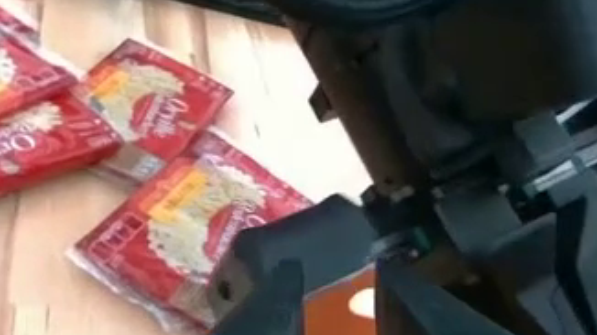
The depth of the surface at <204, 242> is 37.3 cm.
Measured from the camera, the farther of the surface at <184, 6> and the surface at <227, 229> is the surface at <184, 6>.
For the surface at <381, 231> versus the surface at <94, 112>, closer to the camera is the surface at <381, 231>.
